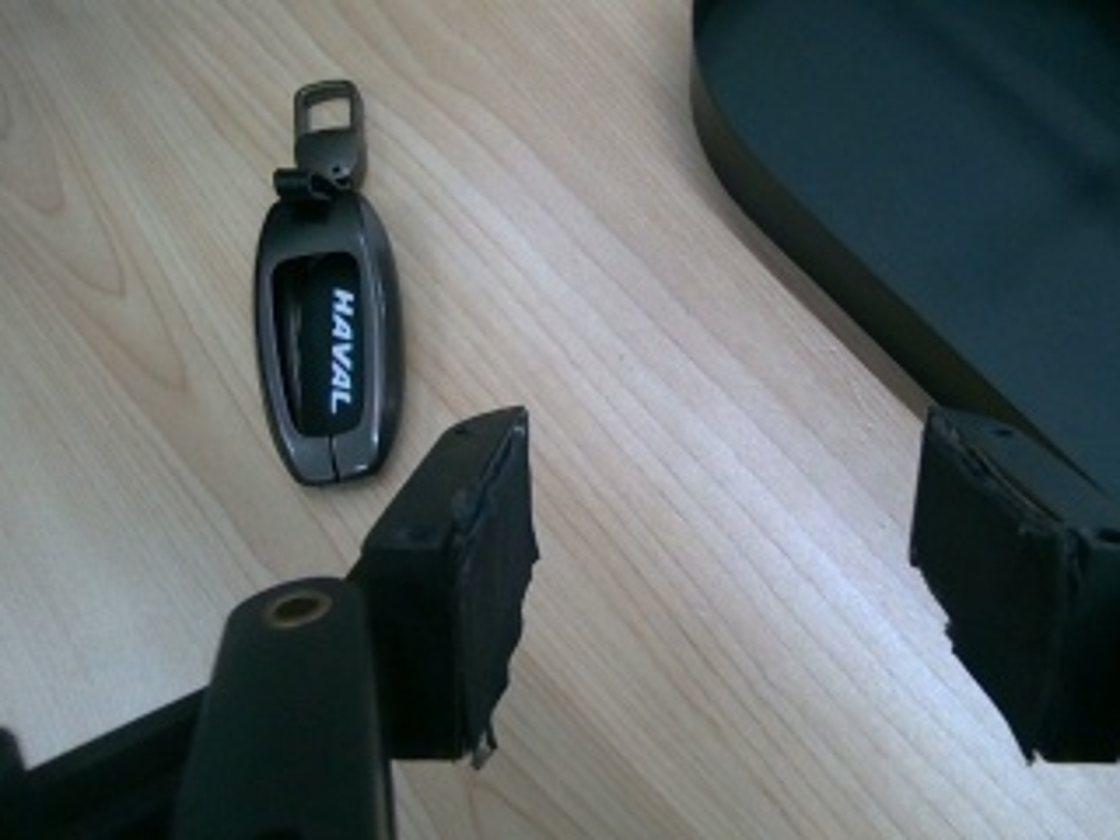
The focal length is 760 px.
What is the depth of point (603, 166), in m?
0.248
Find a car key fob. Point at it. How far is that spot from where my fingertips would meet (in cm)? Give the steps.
Where the fingertips would meet: pixel (720, 463), depth ≈ 11.2 cm
Car key fob: pixel (330, 334), depth ≈ 21.8 cm
Ahead = object depth - fingertip depth = 21.8 - 11.2 = 10.6 cm
Right of the fingertips ≈ -10.3 cm
Down from the fingertips ≈ -3.1 cm
Total distance = sqrt(ahead^2 + right^2 + down^2) = sqrt(10.6^2 + (-10.3)^2 + (-3.1)^2) = 15.1 cm
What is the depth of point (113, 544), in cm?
21.3
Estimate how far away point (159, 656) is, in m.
0.205
